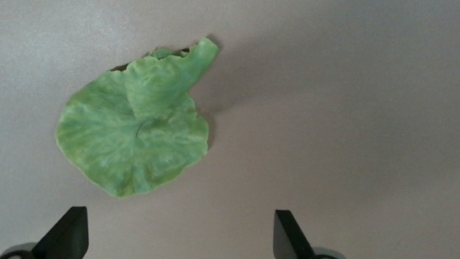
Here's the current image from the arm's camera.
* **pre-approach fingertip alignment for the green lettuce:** Left by 4.4 cm / up by 3.5 cm
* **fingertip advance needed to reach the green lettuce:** 8.8 cm
